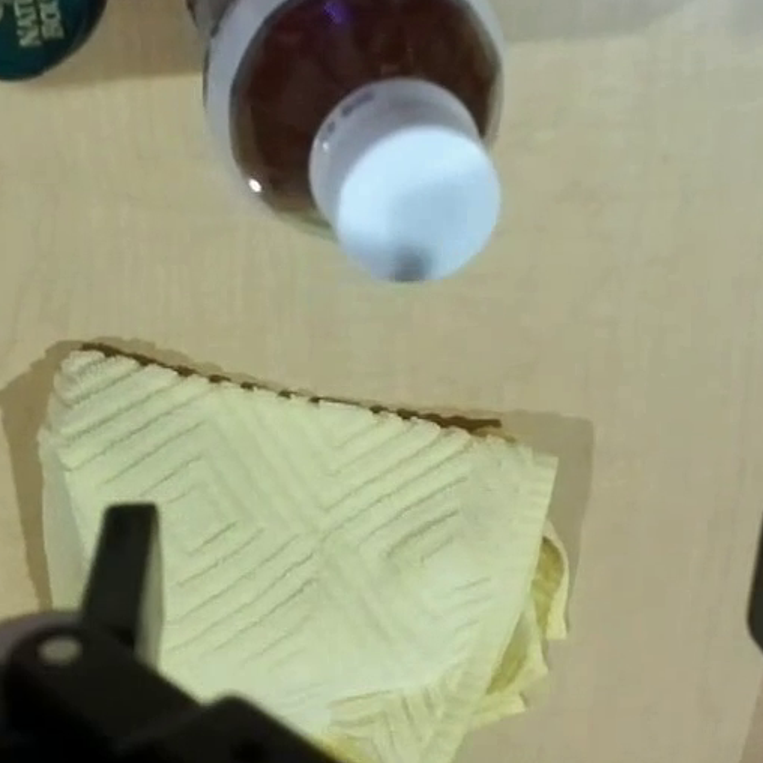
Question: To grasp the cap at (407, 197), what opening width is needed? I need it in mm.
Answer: That'd be about 29 millimetres.

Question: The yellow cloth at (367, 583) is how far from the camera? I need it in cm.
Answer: Looks like 45.4 centimetres.

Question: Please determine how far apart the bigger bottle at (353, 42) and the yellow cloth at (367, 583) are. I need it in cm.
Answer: Approximately 28.0 centimetres.

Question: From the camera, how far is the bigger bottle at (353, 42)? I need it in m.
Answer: That's 0.211 metres.

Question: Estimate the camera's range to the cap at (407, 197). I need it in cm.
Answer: The camera is 18.5 centimetres from the cap at (407, 197).

